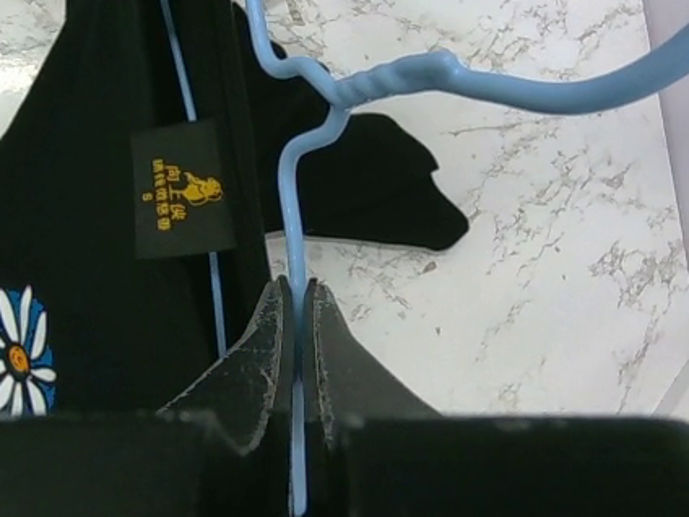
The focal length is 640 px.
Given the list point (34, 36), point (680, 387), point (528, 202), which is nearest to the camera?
point (34, 36)

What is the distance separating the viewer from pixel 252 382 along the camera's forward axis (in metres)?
0.090

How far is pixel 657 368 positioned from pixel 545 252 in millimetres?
187

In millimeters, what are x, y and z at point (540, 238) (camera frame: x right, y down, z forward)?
(183, -20, 606)

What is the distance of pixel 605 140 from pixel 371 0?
28.4cm

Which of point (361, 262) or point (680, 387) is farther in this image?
point (680, 387)

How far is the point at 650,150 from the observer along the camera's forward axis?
0.674 m

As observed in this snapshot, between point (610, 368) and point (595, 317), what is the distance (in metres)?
0.053

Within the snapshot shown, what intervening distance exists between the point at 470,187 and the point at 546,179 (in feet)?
0.295

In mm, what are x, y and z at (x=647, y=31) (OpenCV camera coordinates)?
(323, -242, 675)

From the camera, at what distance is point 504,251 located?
23.13 inches

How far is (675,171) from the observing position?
2.260ft

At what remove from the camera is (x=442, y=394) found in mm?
557

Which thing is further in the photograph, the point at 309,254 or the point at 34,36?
the point at 309,254

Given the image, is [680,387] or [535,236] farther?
[680,387]

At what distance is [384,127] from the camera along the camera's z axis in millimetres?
488

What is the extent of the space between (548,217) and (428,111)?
0.161 meters

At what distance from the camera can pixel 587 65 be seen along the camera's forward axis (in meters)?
0.637

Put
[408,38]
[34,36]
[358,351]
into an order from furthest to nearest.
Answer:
[408,38]
[34,36]
[358,351]

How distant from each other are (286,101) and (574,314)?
35.7 centimetres

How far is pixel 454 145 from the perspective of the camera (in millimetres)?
564

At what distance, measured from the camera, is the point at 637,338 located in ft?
2.169

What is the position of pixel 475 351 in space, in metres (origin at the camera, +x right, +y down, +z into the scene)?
(0.114, 0.081, 0.573)
